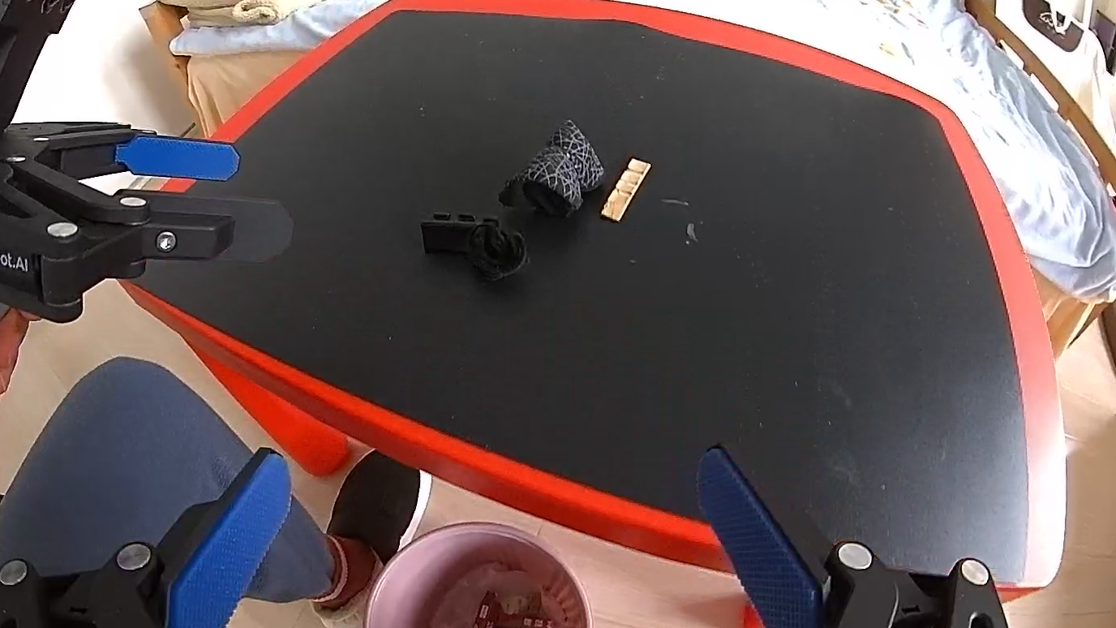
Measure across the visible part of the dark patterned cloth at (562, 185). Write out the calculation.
Actual span ≈ 3.6 cm
Endpoints: (533, 159), (581, 203)
Span in pixels = √((581 − 533)² + (203 − 159)²) = 65 px
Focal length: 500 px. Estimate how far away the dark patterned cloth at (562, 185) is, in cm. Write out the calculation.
Distance from the camera = focal length × actual span / span in pixels = 500 × 3.6 / 65 = 27.7 cm
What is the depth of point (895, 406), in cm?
18.9
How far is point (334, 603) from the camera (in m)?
0.494
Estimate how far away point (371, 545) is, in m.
0.558
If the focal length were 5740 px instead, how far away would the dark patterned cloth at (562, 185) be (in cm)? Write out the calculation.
Distance from the camera = focal length × actual span / span in pixels = 5740 × 3.6 / 65 = 317.9 cm
